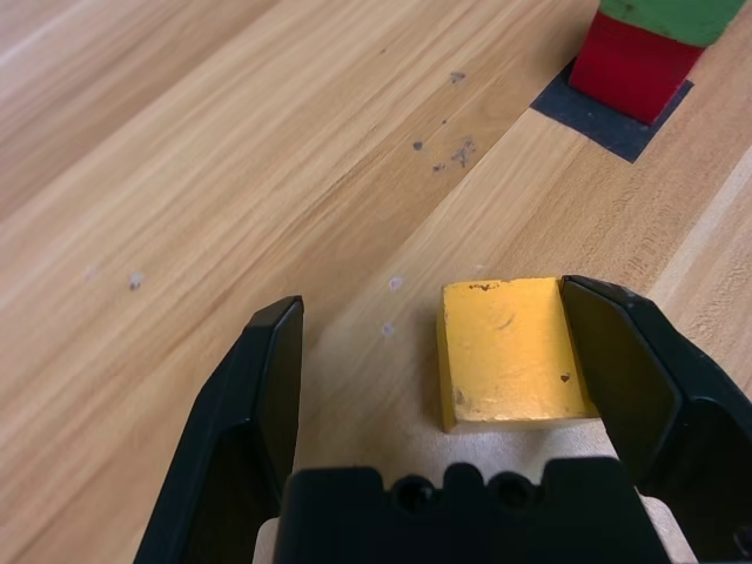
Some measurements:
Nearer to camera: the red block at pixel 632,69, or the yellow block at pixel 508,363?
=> the yellow block
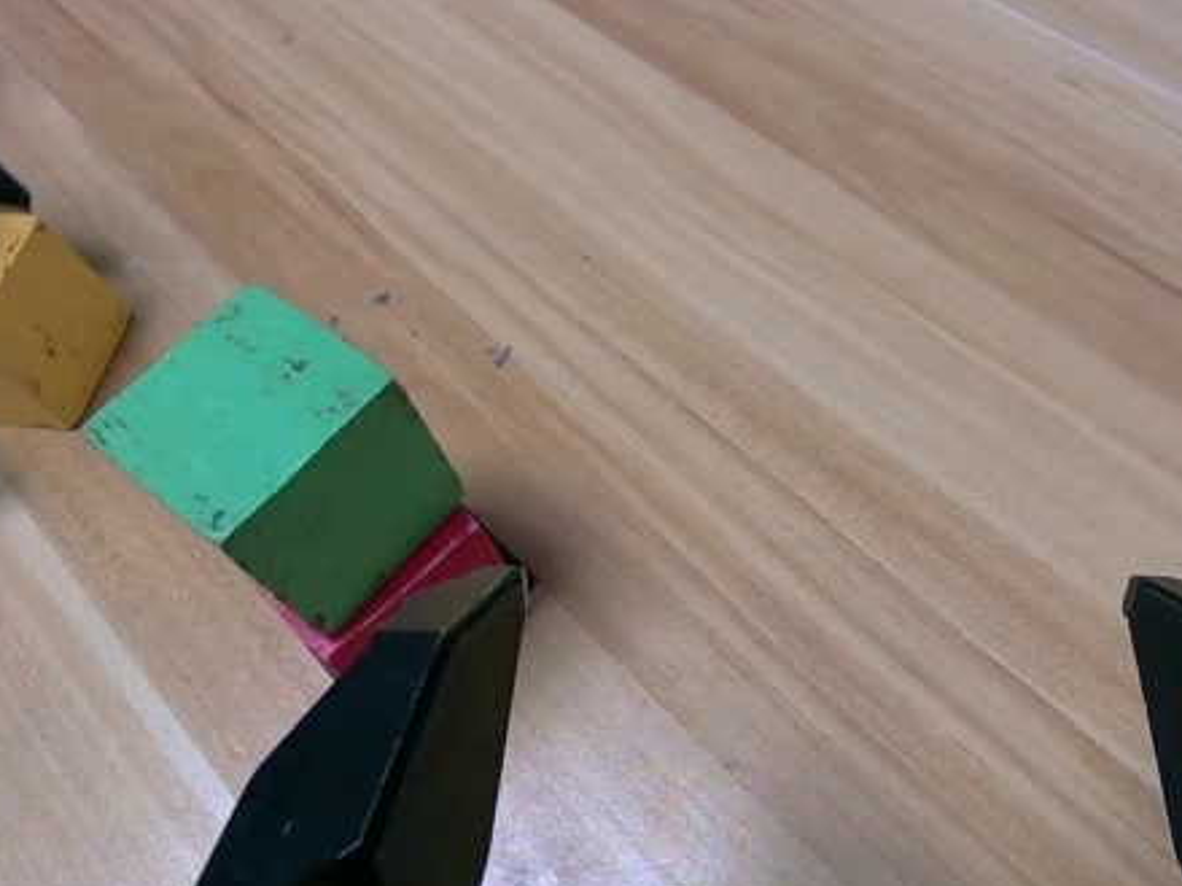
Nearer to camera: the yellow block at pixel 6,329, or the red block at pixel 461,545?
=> the red block
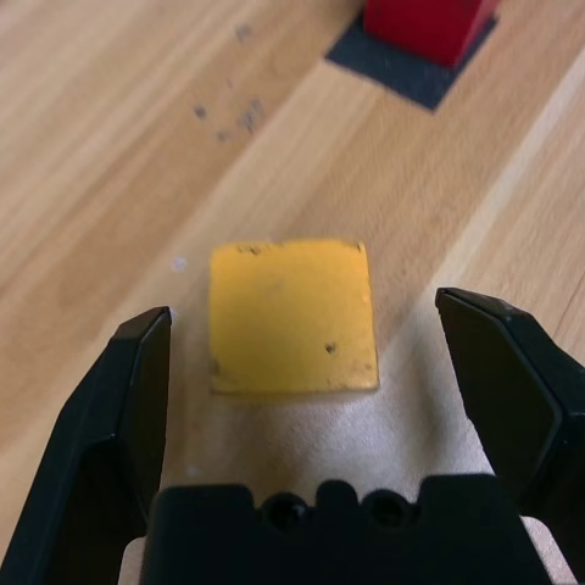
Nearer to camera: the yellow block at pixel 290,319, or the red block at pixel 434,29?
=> the yellow block
